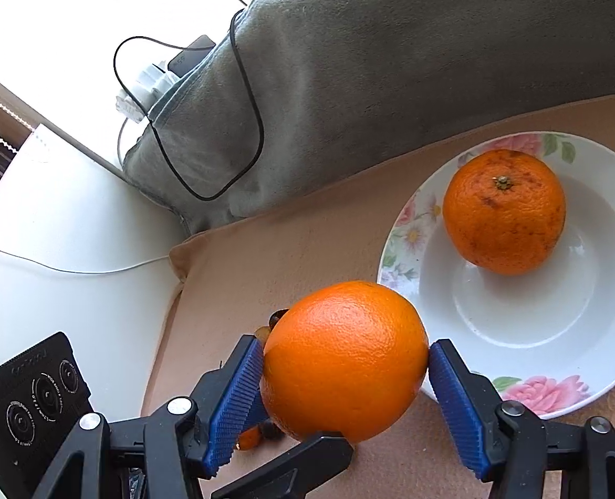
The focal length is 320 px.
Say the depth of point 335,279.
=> I'd say 0.280 m.
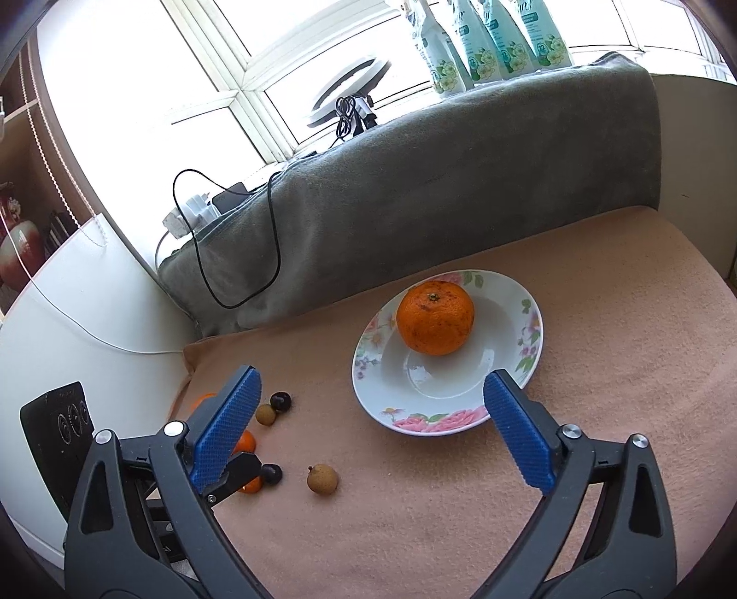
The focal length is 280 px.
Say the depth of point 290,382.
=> I'd say 0.343 m.
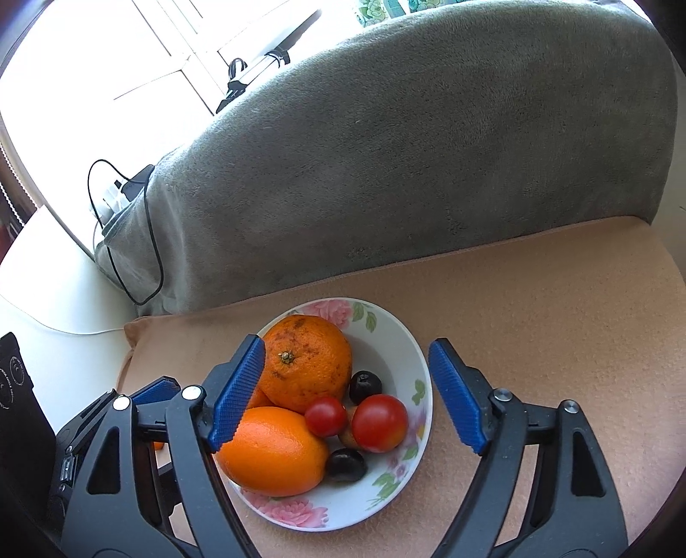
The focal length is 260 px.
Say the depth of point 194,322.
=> I'd say 0.356 m.
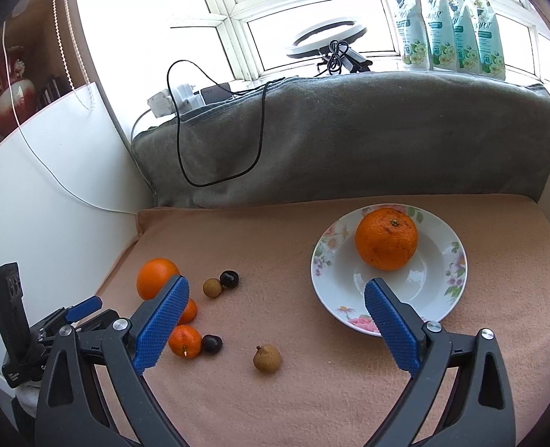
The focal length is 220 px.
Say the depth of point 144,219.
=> I'd say 0.461 m.
